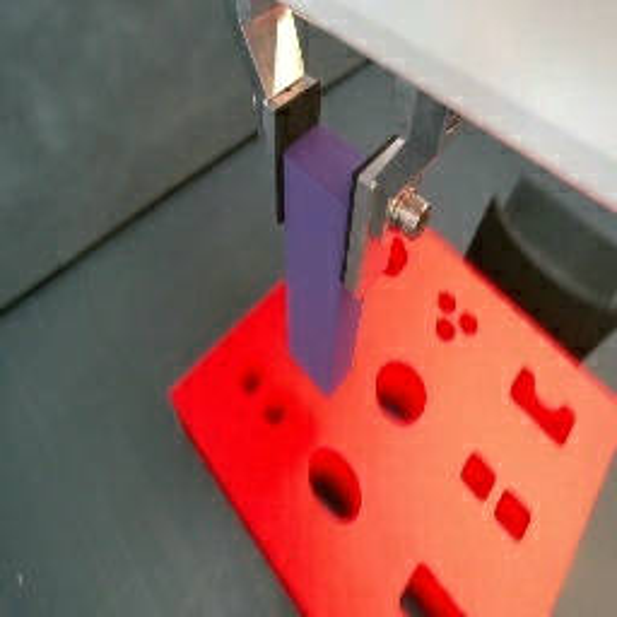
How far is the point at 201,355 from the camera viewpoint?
1.050 ft

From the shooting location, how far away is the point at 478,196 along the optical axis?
0.42 m

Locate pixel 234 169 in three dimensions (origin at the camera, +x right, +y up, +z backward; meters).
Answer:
(-0.074, 0.118, -0.421)

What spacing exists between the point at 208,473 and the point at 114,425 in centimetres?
8.0

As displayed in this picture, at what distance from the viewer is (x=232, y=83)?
1.368 ft

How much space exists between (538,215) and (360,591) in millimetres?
337

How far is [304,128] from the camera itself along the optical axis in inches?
5.42

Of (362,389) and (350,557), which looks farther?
(362,389)

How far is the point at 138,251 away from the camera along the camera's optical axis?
36.4cm

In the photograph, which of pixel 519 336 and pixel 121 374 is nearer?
pixel 519 336

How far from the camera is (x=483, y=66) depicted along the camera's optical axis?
65 mm

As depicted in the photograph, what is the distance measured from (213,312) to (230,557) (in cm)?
15.4

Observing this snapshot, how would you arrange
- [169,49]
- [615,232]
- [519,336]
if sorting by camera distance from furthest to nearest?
1. [615,232]
2. [169,49]
3. [519,336]

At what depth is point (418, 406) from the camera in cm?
27.1

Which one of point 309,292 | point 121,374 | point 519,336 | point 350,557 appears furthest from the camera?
point 121,374

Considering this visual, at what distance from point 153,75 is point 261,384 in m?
0.27

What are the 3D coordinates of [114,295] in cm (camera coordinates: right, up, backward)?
(-17.0, 1.1, -34.1)

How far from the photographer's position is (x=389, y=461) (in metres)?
0.24

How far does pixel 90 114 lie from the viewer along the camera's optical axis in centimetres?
34.5

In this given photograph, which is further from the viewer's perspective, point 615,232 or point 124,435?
point 615,232

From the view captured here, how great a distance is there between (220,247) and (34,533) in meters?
0.22

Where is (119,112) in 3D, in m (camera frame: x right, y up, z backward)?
(-0.174, 0.143, -0.358)

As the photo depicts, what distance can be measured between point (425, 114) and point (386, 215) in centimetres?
2.3
